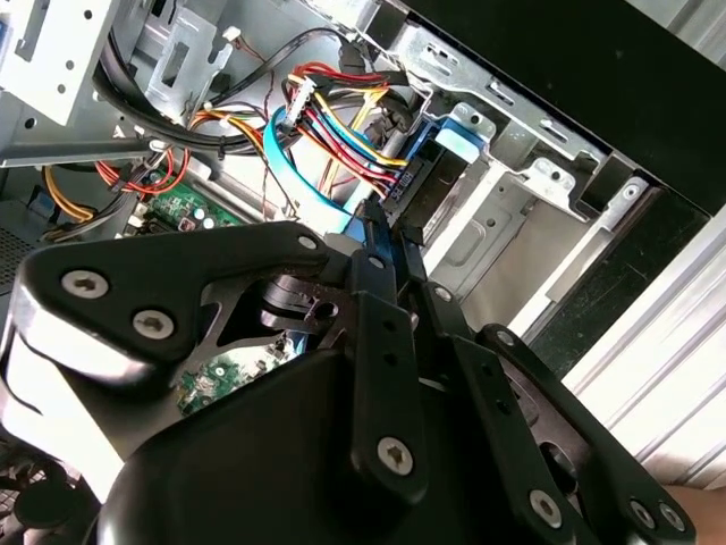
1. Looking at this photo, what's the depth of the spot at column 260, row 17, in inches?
12.3 in
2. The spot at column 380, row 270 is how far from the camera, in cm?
12.3 cm
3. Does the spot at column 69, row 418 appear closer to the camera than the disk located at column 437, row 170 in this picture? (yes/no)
yes
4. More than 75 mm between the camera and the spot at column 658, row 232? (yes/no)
yes
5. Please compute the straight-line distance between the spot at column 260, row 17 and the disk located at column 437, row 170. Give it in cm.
21.6 cm
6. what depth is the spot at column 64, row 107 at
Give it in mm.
180 mm
